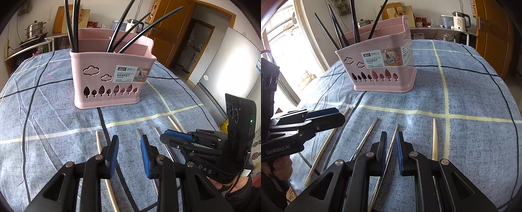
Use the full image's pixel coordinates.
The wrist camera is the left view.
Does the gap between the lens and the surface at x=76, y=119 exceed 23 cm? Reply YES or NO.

NO

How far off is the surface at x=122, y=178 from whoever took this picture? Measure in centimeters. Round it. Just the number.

12

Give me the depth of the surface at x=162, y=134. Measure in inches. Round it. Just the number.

7

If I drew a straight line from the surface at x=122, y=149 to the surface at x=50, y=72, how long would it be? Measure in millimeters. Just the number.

303

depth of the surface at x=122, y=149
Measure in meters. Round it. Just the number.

0.15

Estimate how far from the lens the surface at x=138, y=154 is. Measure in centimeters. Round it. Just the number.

15

